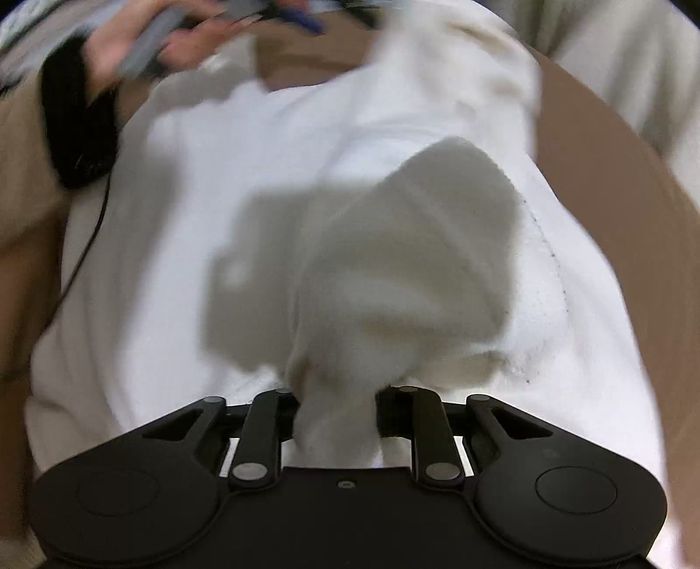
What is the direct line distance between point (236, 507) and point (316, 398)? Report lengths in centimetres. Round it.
5 centimetres
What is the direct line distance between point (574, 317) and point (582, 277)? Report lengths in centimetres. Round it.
4 centimetres
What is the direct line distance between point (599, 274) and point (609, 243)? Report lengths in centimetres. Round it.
4 centimetres
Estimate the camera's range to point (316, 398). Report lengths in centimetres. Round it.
10 centimetres
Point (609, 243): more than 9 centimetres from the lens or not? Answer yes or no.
Yes
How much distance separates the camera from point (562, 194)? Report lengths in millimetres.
233 millimetres
